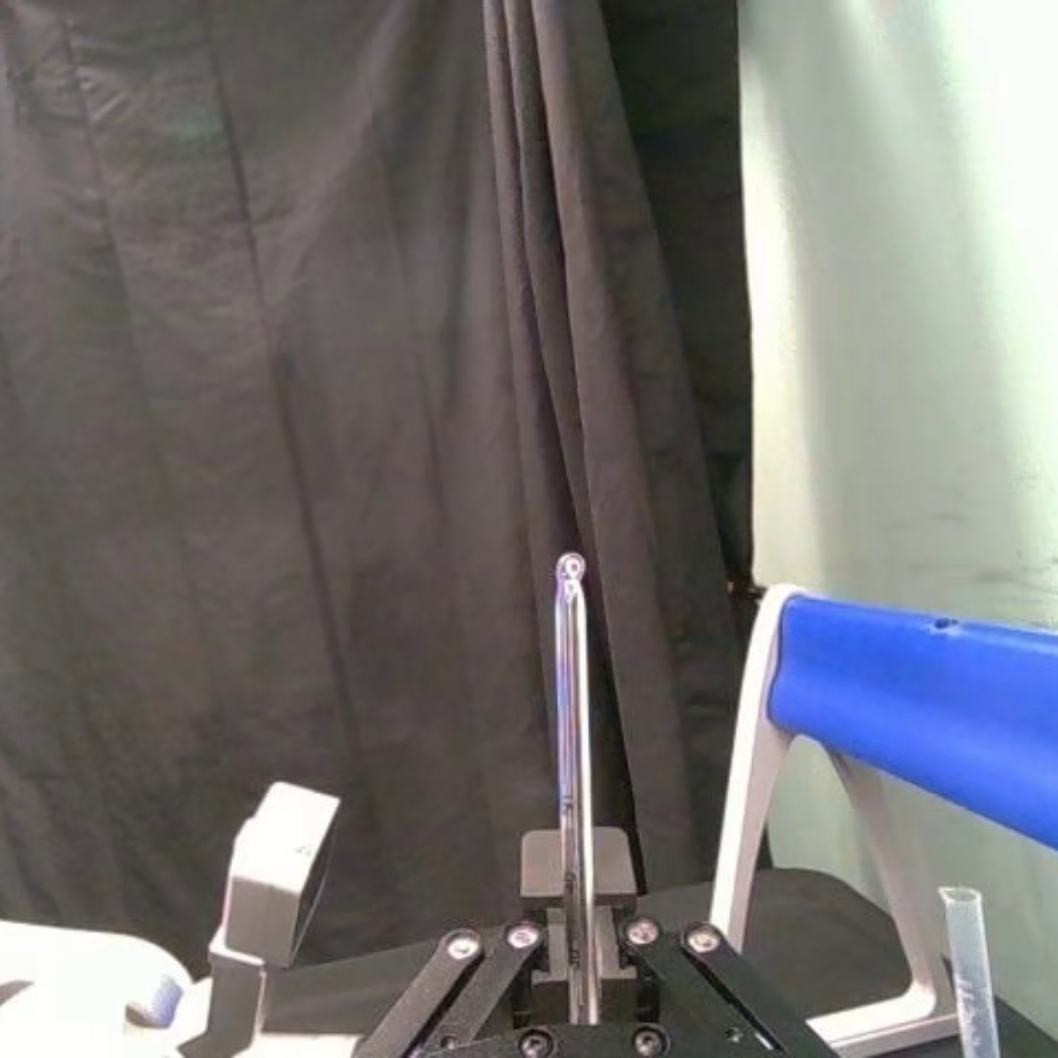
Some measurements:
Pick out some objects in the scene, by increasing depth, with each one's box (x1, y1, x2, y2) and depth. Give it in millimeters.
clear plastic tube: [939, 886, 1001, 1058], 402 mm
black curtain: [602, 0, 752, 586], 1118 mm

